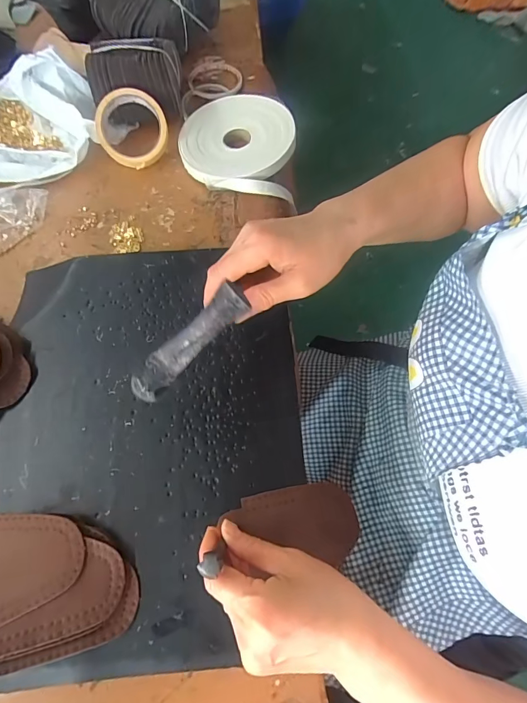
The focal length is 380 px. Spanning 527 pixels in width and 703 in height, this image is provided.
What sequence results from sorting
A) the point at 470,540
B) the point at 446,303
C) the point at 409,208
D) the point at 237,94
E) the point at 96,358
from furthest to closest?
the point at 237,94, the point at 96,358, the point at 409,208, the point at 446,303, the point at 470,540

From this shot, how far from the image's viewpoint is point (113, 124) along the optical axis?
0.576m

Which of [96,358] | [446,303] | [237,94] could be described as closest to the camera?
[446,303]

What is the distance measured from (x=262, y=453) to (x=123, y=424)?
5.53 inches

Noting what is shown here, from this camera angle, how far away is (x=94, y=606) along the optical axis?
0.309 metres

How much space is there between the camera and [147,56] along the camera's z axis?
51.0 centimetres

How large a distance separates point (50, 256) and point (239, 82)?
40.0 cm

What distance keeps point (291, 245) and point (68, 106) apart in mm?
457

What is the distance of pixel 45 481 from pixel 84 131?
0.458 metres

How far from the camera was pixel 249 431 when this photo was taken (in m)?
0.377

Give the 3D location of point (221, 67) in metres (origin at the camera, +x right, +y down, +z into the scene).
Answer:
(-0.069, -0.471, 0.634)

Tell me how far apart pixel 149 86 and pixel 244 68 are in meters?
0.199

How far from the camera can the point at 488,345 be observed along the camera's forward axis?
26.1 cm

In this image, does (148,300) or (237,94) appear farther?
(237,94)

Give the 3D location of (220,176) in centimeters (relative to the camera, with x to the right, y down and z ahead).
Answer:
(-5.7, -23.0, 50.1)

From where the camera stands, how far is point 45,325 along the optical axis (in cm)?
42.8

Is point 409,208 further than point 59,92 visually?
No

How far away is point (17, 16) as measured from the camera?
721 millimetres

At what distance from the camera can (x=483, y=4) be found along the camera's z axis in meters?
1.872

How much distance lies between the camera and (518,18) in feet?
5.827

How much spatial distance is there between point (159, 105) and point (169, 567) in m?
0.555

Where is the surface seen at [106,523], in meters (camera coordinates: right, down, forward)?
(-0.142, 0.156, 0.347)

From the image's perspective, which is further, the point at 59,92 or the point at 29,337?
the point at 59,92
